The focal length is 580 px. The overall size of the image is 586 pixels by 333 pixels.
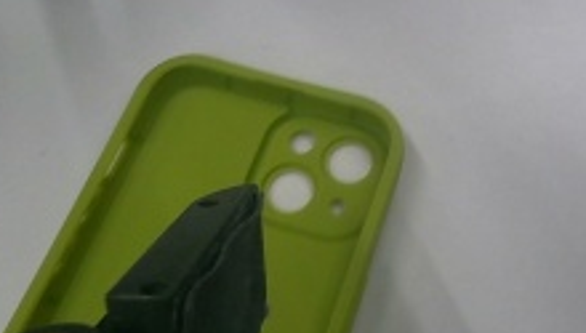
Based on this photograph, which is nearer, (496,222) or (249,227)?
(249,227)

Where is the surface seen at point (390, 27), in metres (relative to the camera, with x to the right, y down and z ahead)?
(0.032, -0.045, 0.186)

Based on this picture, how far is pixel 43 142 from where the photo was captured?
0.186 meters

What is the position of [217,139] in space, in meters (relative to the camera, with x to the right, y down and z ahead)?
(-0.021, -0.008, 0.177)

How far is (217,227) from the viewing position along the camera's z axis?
0.085 metres

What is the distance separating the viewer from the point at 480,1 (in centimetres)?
18.5

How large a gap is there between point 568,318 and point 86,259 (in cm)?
13.0

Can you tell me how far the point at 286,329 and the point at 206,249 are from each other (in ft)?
0.254

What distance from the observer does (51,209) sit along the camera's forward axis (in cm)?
17.7

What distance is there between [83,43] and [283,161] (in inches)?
3.10

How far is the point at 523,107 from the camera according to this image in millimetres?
167

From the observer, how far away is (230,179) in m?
0.171

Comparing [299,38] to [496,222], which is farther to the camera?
[299,38]

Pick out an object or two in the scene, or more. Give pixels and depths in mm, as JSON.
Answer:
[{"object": "lime-green phone case", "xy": [219, 171], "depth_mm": 173}]

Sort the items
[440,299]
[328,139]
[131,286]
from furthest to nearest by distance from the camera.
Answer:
[328,139], [440,299], [131,286]

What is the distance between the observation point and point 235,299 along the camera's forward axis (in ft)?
0.282

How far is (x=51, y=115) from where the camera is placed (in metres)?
0.190

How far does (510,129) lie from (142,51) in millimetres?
117
